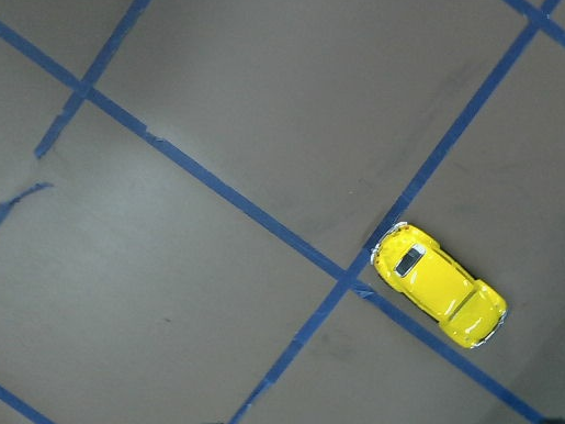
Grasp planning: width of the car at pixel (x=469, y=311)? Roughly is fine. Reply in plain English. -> It's about 4 cm across.
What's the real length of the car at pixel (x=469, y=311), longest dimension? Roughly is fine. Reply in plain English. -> Estimated 11 cm.
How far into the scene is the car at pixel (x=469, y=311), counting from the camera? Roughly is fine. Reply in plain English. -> 37 cm, roughly.
